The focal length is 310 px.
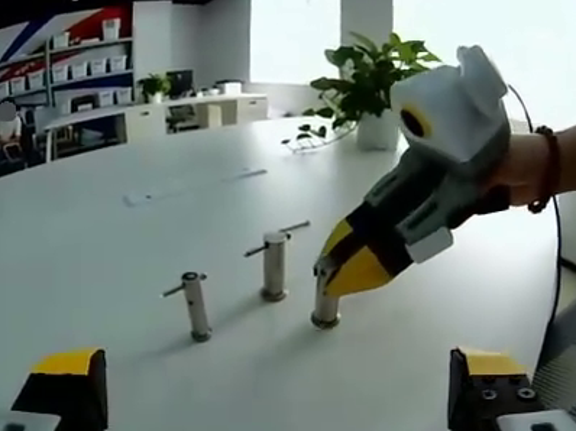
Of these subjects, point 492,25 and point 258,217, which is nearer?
point 258,217

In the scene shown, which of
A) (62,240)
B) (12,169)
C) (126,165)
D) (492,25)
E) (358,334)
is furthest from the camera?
(12,169)

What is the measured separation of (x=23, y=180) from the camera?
0.629 meters

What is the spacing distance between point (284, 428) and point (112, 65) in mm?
5435

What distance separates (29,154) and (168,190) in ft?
12.686

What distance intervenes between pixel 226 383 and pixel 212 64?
223.87 inches

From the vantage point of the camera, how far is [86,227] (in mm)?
398

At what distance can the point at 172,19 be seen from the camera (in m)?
4.459

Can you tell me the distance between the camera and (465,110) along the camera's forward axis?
15.8 cm

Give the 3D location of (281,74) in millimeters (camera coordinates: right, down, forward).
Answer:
(-67, -1857, 3732)

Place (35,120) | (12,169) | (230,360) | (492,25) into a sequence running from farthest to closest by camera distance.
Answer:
(35,120) > (12,169) > (492,25) > (230,360)

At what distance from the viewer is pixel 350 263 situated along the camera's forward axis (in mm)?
213

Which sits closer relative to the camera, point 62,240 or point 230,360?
point 230,360

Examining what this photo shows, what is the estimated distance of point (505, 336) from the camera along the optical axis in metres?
0.226

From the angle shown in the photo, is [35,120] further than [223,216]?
Yes

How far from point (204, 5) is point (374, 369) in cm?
632.5

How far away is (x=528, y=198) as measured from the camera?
18.9 centimetres

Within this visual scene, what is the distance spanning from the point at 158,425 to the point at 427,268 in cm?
31.9

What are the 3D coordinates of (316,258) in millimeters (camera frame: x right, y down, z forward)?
(33, 50, 354)

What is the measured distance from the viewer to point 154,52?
4418 millimetres

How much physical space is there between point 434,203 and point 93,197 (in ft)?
1.873

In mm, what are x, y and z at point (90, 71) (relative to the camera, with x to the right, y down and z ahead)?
(-3143, -2352, 3776)

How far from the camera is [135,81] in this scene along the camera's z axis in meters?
4.328
